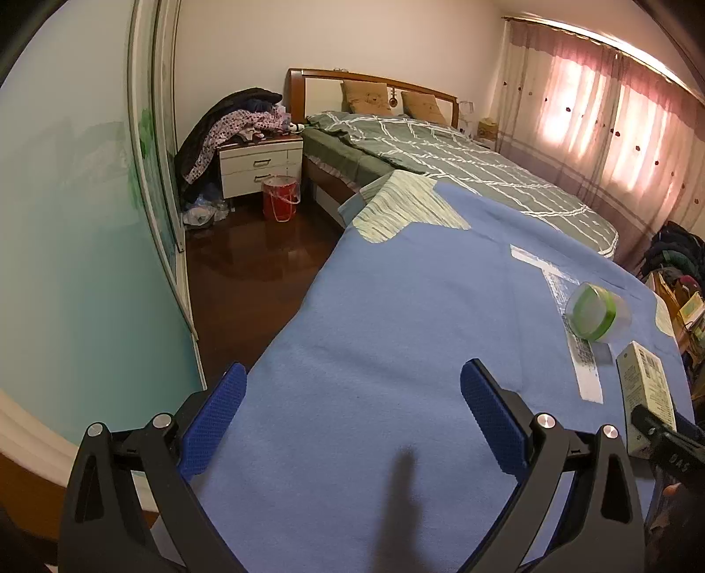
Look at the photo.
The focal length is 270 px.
Question: How much larger is the depth of point 218,247 than that of point 118,306? Use a full sentence.
Answer: The distance from the camera to point 218,247 minus the distance to point 118,306 comes out to 117.4 cm.

Question: Checking: how far is point 284,303 from my camera right now? Use a full sentence.
Answer: In camera coordinates, point 284,303 has a depth of 123.7 cm.

Question: What's the depth of point 346,273 in this frame? Use a full sentence.
Answer: Along the camera's viewing axis, point 346,273 is 22.4 cm out.

Question: When you look at this photo, can you tell me which of the two, point 175,272 or point 449,418, is positioned farther away from the camera that took it? Use a full sentence.
Answer: Ranking point 175,272 and point 449,418 by depth, the farther comes out as point 175,272.

Question: distance camera point 513,448
Use a full sentence.
Answer: Along the camera's viewing axis, point 513,448 is 6.0 cm out.

